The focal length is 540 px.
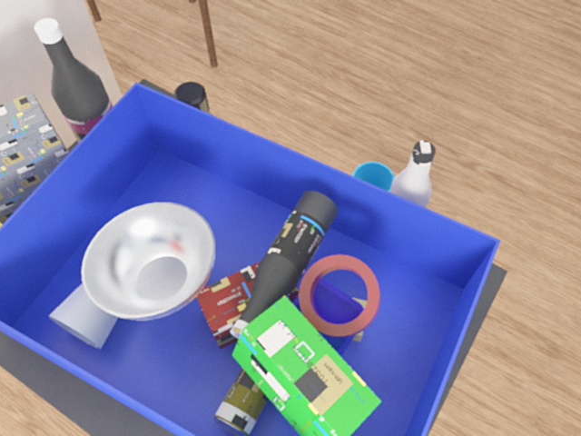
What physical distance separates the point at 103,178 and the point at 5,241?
189mm

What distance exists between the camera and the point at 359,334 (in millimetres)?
792

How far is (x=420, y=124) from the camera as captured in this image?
6.192ft

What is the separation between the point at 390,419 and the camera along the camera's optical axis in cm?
76.1

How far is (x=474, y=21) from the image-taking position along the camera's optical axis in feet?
7.07

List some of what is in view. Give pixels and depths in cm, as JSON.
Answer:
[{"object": "box", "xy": [303, 373], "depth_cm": 59.8}, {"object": "bowl", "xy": [149, 261], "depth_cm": 78.6}, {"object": "bottle", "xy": [73, 83], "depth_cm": 79.8}]

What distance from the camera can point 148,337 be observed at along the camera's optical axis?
826 mm

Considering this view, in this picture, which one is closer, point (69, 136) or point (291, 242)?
point (291, 242)

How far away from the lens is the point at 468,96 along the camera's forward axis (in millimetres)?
1951

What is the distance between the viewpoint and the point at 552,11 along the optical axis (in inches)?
85.88

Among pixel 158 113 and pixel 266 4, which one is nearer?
pixel 158 113

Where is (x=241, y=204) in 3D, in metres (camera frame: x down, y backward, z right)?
(-0.023, -0.942, -0.084)

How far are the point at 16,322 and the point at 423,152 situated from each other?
0.66 metres

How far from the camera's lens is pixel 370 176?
2.948 feet

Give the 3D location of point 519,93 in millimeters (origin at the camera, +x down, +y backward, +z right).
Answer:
(-462, -1959, 848)

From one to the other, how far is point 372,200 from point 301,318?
0.23 meters

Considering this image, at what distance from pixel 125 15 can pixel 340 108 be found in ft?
3.18

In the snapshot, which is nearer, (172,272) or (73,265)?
(172,272)
